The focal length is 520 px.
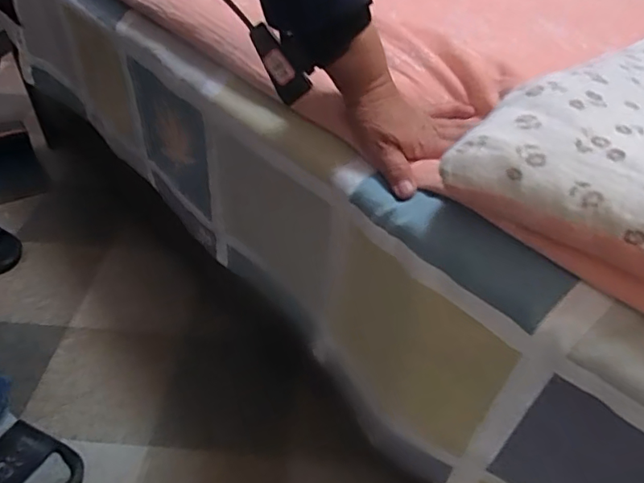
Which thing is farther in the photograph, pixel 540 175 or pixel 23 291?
pixel 23 291

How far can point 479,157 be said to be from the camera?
1.169 ft

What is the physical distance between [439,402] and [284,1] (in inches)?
14.41

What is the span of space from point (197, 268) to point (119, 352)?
200 mm

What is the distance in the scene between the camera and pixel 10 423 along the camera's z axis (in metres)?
0.734

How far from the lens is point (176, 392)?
851 millimetres

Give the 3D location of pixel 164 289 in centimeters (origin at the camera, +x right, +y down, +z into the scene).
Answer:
(-30.0, 9.1, 98.4)

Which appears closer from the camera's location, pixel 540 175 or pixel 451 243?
pixel 540 175

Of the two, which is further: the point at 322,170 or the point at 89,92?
the point at 89,92

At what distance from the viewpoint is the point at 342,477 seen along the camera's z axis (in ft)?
2.426

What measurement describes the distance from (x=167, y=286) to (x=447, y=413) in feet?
2.177

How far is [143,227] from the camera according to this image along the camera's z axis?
3.654 ft

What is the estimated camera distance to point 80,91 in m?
0.889

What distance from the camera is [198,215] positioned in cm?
71.3

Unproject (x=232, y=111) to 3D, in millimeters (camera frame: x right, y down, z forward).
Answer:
(-94, -136, 548)

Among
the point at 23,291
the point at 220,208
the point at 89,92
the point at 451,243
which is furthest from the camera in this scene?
the point at 23,291

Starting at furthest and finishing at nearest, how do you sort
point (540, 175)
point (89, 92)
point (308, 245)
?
point (89, 92) > point (308, 245) > point (540, 175)

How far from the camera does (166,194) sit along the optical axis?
78.1 centimetres

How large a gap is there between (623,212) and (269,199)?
1.126ft

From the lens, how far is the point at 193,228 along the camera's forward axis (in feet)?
2.455

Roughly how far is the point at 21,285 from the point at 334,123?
0.800 metres

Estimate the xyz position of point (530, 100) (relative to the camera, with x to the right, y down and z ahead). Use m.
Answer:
(0.147, -0.100, 0.374)

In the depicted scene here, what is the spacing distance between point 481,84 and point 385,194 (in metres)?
0.152
